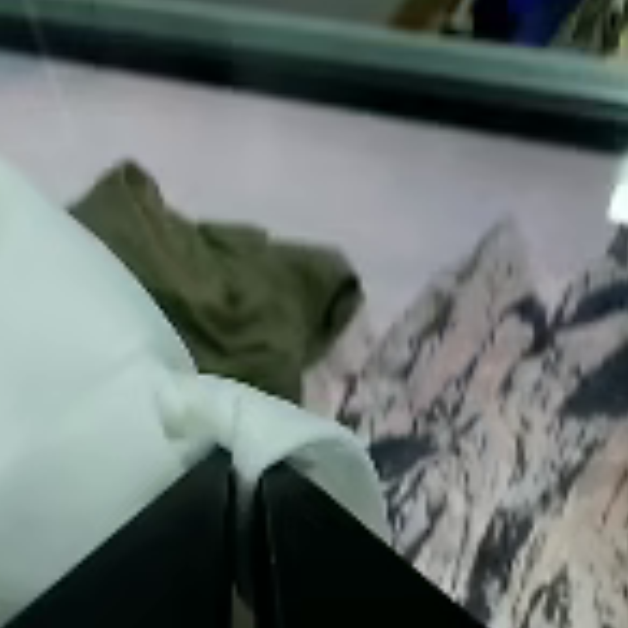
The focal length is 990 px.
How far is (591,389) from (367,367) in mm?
187

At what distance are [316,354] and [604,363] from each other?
245 millimetres

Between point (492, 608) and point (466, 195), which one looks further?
point (466, 195)

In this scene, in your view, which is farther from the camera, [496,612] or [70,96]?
[70,96]

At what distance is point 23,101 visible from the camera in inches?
45.84

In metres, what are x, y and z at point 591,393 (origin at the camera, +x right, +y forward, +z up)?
(0.230, 0.839, -0.067)

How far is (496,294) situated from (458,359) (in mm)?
84

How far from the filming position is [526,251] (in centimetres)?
95.4

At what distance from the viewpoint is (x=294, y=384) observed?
829 mm

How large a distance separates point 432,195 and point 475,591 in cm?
43.4

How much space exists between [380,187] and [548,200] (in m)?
0.165

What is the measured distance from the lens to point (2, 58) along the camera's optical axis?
1.233m

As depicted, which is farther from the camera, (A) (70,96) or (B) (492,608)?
(A) (70,96)

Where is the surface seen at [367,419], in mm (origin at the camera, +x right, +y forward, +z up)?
(45, 836, -89)

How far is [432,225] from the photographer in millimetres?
985

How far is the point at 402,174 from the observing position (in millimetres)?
1037

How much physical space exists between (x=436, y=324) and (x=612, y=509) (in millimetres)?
228

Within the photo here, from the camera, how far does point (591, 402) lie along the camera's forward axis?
2.736ft

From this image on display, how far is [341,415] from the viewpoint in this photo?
841mm

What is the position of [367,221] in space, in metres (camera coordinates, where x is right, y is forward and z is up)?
(0.053, 0.990, 0.091)

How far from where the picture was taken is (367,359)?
878 mm
